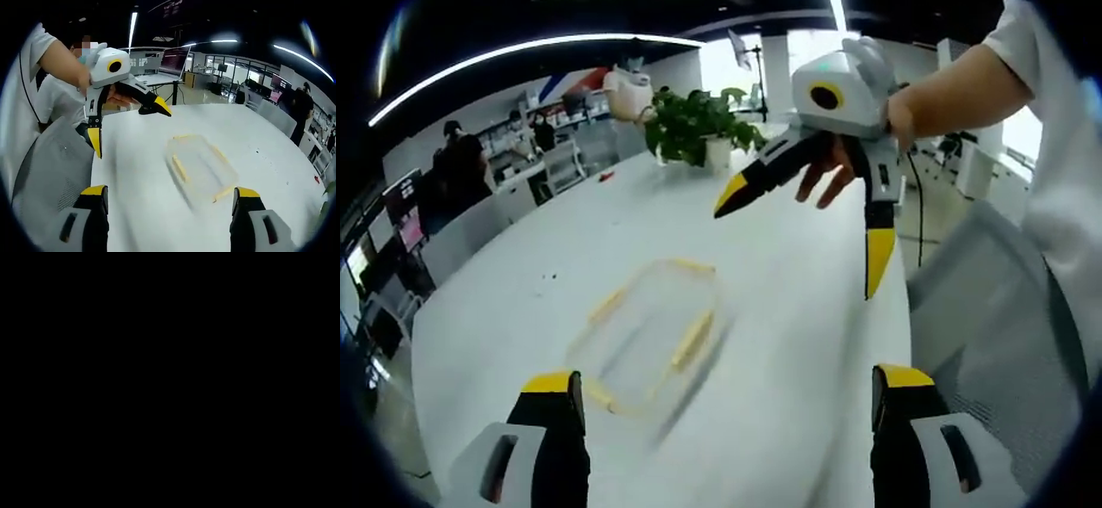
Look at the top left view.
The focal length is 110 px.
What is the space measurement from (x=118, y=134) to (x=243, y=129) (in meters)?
0.604

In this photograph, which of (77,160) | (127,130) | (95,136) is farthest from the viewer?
(127,130)

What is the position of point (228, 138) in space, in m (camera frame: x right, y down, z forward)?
(0.254, 0.018, 0.418)

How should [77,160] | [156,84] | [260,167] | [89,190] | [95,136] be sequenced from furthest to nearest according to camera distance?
1. [156,84]
2. [260,167]
3. [77,160]
4. [95,136]
5. [89,190]

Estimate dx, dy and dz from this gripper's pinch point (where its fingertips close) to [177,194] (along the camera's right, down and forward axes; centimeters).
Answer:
(1.0, 8.5, 10.1)

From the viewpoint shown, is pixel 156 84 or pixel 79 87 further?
pixel 156 84

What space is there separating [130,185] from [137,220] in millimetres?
90

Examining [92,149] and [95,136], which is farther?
[92,149]

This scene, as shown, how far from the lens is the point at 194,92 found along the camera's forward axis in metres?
3.989

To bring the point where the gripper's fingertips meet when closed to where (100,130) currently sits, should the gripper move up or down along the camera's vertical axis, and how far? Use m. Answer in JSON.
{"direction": "up", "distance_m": 0.060}

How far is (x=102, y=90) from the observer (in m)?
0.170

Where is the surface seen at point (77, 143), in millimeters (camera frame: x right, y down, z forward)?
(-281, 29, 256)

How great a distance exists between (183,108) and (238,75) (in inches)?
209.47

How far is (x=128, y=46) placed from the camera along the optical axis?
3975 millimetres

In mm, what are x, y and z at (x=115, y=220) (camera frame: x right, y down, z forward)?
(-111, 181, 160)

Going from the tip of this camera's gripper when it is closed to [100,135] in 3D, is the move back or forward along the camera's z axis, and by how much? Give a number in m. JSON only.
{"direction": "forward", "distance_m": 0.029}

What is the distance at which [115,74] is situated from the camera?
0.166 m

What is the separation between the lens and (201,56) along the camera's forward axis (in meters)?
4.762

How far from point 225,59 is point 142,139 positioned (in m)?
6.032

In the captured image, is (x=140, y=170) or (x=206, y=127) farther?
(x=206, y=127)

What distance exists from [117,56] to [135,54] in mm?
6005

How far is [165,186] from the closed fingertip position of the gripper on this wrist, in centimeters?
13.8

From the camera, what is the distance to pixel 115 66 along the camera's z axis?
6.01 inches

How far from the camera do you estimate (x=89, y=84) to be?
0.159 m

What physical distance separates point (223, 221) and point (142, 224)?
0.174 m

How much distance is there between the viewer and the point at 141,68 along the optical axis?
4920 mm

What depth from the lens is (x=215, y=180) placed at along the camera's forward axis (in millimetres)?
259
